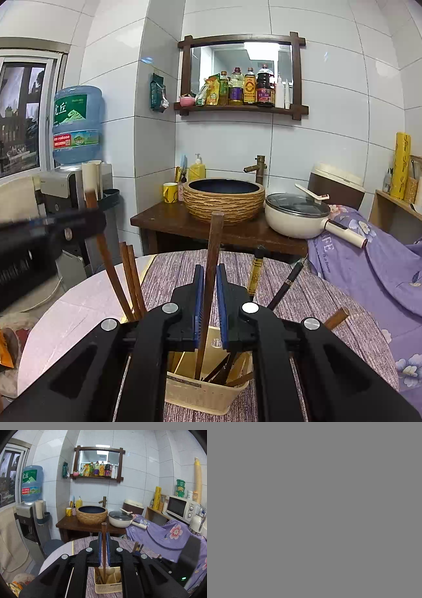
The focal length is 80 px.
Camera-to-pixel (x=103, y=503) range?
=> 111.1 centimetres
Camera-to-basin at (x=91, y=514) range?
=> 78.6 centimetres
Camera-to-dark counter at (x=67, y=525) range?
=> 81.5 centimetres
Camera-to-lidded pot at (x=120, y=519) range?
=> 80.0 centimetres
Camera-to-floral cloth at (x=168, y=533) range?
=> 62.0 centimetres
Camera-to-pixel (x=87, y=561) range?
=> 6.4 centimetres
